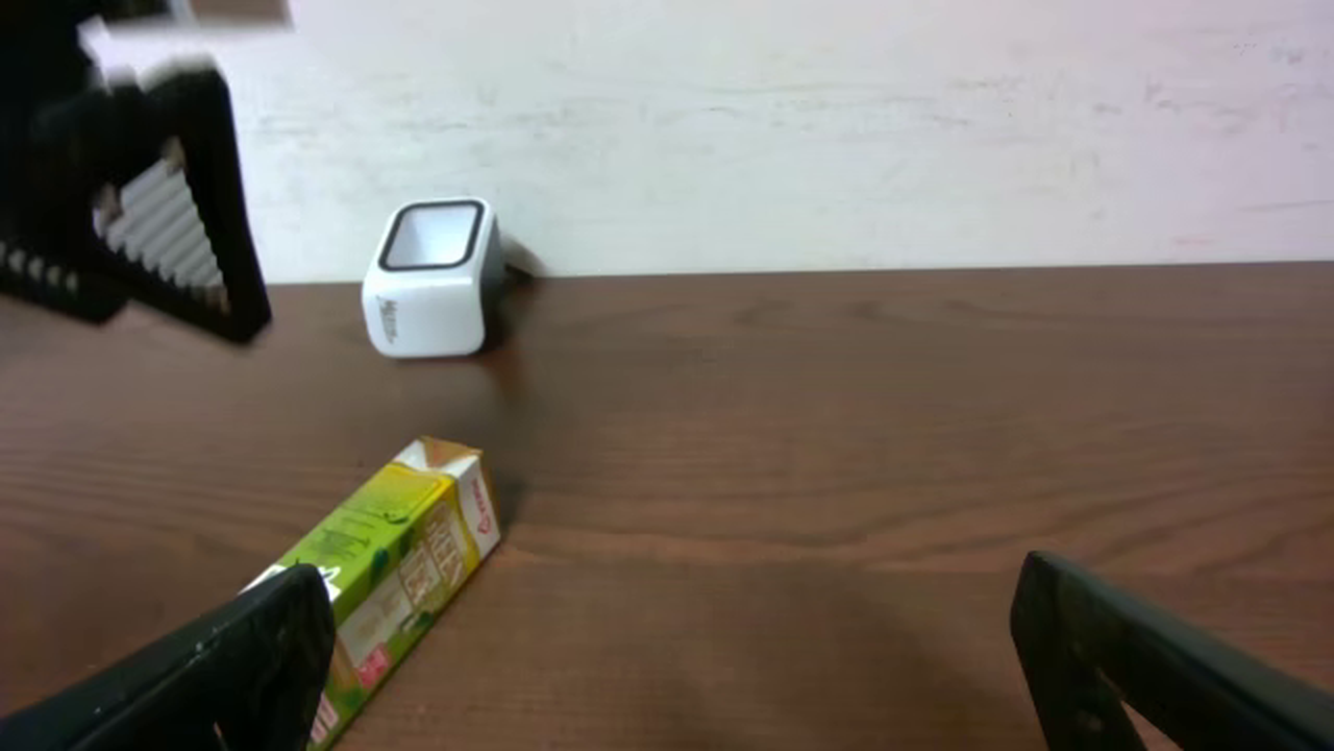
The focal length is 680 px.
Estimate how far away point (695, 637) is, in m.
0.28
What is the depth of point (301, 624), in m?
0.09
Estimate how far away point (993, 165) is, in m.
0.55
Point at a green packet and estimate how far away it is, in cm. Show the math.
Position in the image: (401, 543)
Edge pixels: (313, 530), (426, 629)
Size in the image = √((426 − 313)² + (629 − 530)²) = 150 px
Physical size ≈ 6.4 cm
Distance = focal length × physical size / size in the image = 680 × 6.4 / 150 = 29.0 cm
